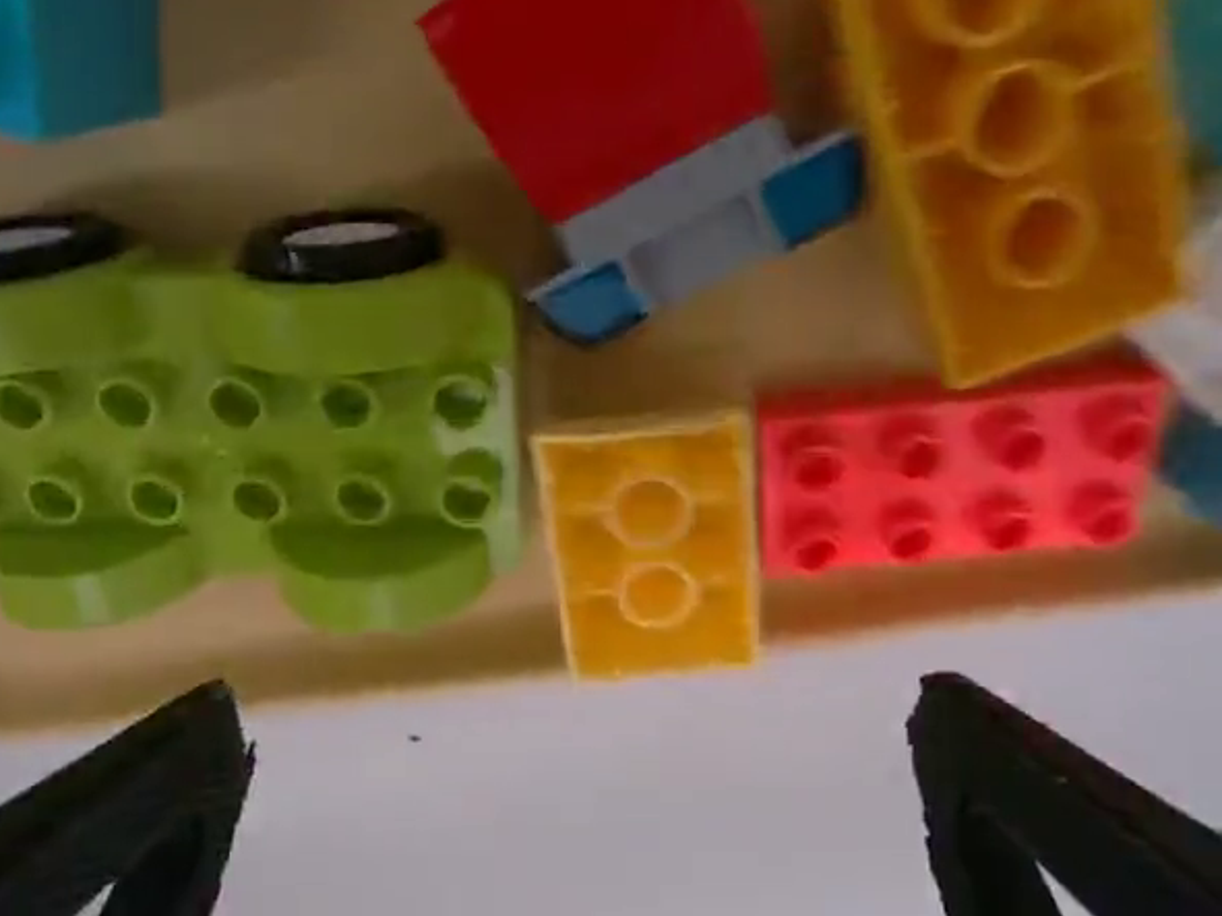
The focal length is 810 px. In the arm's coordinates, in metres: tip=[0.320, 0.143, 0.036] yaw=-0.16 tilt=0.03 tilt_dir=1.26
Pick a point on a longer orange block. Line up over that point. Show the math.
Longer orange block: at (1016, 123)
Where the gripper would land: (580, 552)
Offset right in the picture ≈ 0.054 m
Offset up in the picture ≈ 0.064 m
Picture right, in the arm's axes = (cos(yaw), sin(yaw)) = (cos(-0.16), sin(-0.16)) = (0.987, -0.159)
Picture up, in the arm's axes = (-sin(yaw), cos(yaw)) = (0.159, 0.987)
Move = offset right × picture right + offset up × picture up = 0.054 × (0.987, -0.159) + 0.064 × (0.159, 0.987) = (0.063, 0.055) m
Goal = tip + move = (0.320, 0.143) + (0.063, 0.055) = (0.383, 0.198) m
Length of the move = √(0.063² + 0.055²) = 0.084 m
Lined up before the move (within 0.02 m)? 0.084 ≥ 0.02, so no
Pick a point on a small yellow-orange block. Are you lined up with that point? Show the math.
Small yellow-orange block: at (648, 548)
Where the gripper would land: (580, 552)
Offset right in the picture ≈ 0.011 m
Offset up in the picture ≈ 0.001 m
Picture right, in the arm's axes = (cos(yaw), sin(yaw)) = (cos(-0.16), sin(-0.16)) = (0.987, -0.159)
Picture up, in the arm's axes = (-sin(yaw), cos(yaw)) = (0.159, 0.987)
Move = offset right × picture right + offset up × picture up = 0.011 × (0.987, -0.159) + 0.001 × (0.159, 0.987) = (0.011, -0.001) m
Goal = tip + move = (0.320, 0.143) + (0.011, -0.001) = (0.331, 0.142) m
Length of the move = √(0.011² + (-0.001)²) = 0.011 m
Lined up (within 0.02 m)? 0.011 < 0.02, so yes
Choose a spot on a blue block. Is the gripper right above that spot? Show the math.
Blue block: at (44, 32)
Where the gripper would land: (580, 552)
Offset right in the picture ≈ -0.061 m
Offset up in the picture ≈ 0.074 m
Picture right, in the arm's axes = (cos(yaw), sin(yaw)) = (cos(-0.16), sin(-0.16)) = (0.987, -0.159)
Picture up, in the arm's axes = (-sin(yaw), cos(yaw)) = (0.159, 0.987)
Move = offset right × picture right + offset up × picture up = -0.061 × (0.987, -0.159) + 0.074 × (0.159, 0.987) = (-0.048, 0.083) m
Goal = tip + move = (0.320, 0.143) + (-0.048, 0.083) = (0.272, 0.226) m
Length of the move = √((-0.048)² + 0.083²) = 0.096 m
Lined up (within 0.02 m)? 0.096 ≥ 0.02, so no
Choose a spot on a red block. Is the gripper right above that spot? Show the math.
Red block: at (958, 468)
Where the gripper would land: (580, 552)
Offset right in the picture ≈ 0.062 m
Offset up in the picture ≈ 0.010 m
Picture right, in the arm's axes = (cos(yaw), sin(yaw)) = (cos(-0.16), sin(-0.16)) = (0.987, -0.159)
Picture up, in the arm's axes = (-sin(yaw), cos(yaw)) = (0.159, 0.987)
Move = offset right × picture right + offset up × picture up = 0.062 × (0.987, -0.159) + 0.010 × (0.159, 0.987) = (0.063, 0.000) m
Goal = tip + move = (0.320, 0.143) + (0.063, 0.000) = (0.383, 0.143) m
Length of the move = √(0.063² + 0.000²) = 0.063 m
Lined up (within 0.02 m)? 0.063 ≥ 0.02, so no
